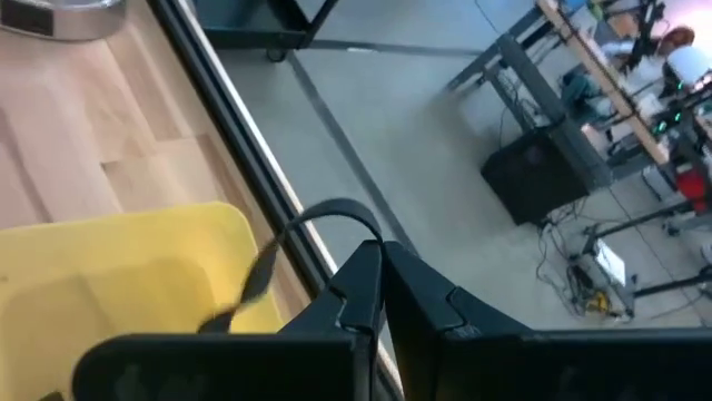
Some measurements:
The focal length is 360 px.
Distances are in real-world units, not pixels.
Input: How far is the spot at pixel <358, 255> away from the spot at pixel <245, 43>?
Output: ~1541 mm
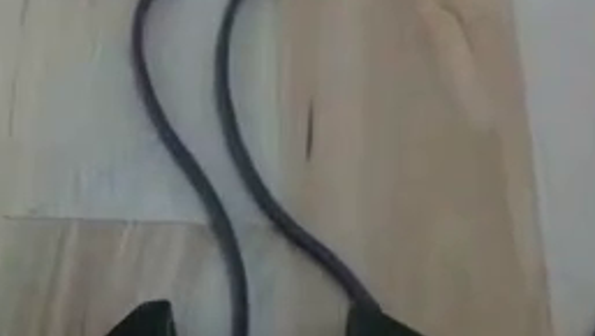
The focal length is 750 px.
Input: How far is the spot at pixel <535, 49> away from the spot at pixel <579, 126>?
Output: ~15 mm
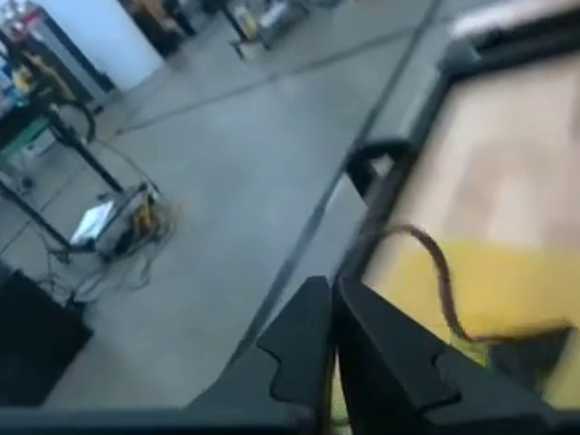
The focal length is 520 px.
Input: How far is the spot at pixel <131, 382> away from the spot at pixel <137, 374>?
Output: ~40 mm
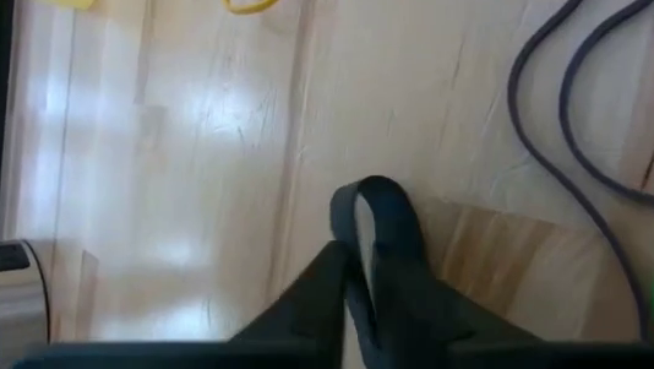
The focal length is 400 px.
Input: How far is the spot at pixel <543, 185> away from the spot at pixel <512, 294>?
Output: ~29 mm
